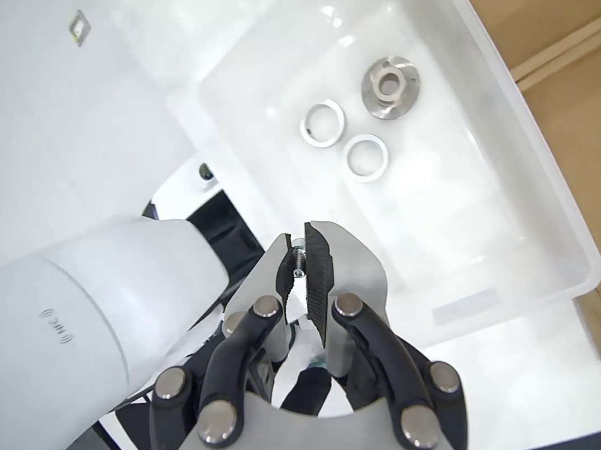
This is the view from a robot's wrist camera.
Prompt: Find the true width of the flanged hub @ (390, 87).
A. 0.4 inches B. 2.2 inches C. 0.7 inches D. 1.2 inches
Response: B

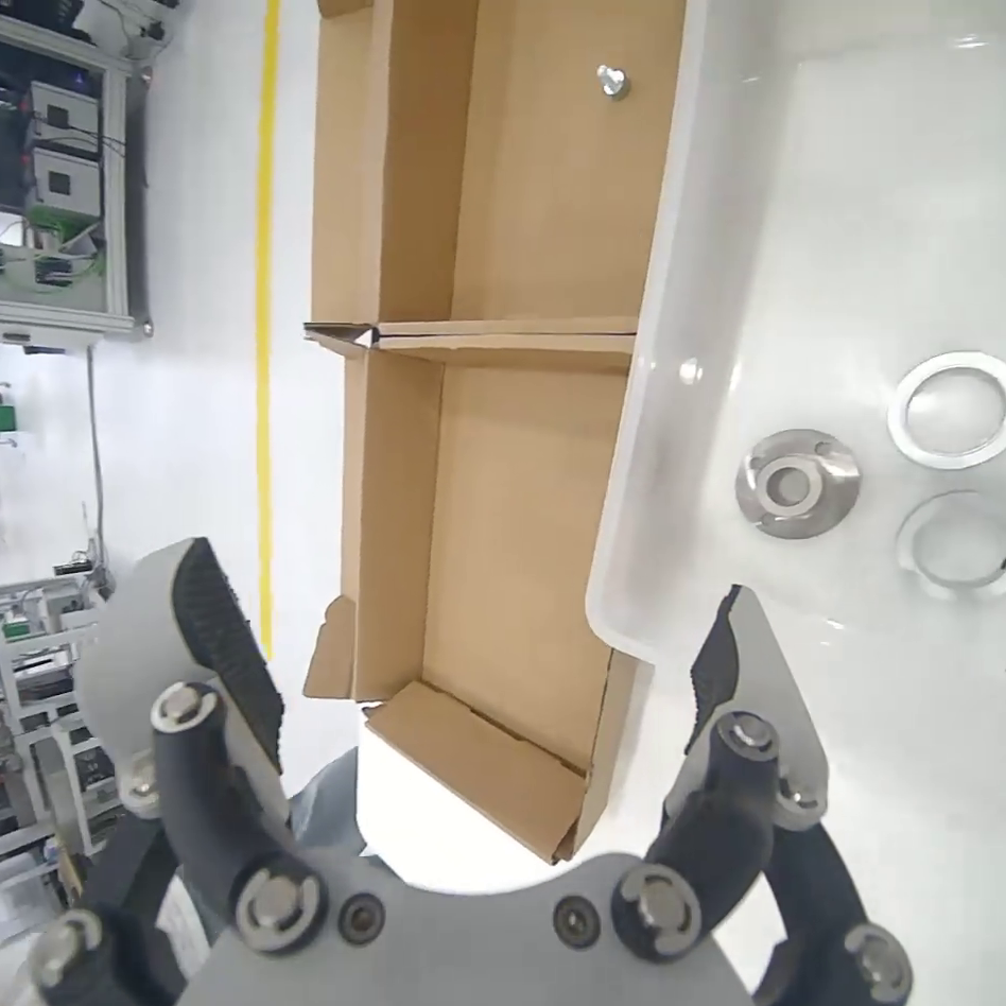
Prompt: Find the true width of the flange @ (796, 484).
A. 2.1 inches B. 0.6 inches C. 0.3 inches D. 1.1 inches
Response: A

